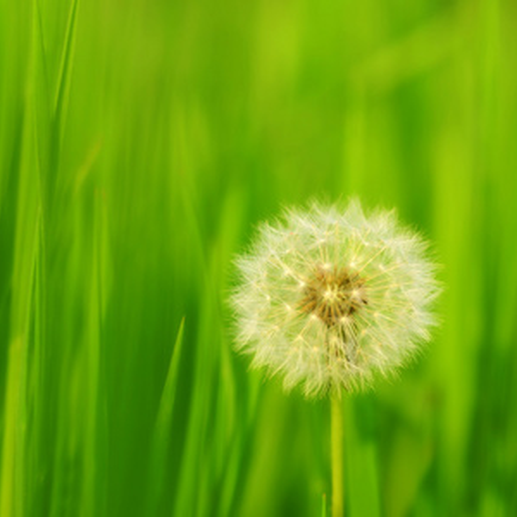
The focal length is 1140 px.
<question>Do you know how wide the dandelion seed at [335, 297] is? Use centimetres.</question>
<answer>4.3</answer>
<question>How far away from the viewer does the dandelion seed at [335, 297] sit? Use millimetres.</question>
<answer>231</answer>
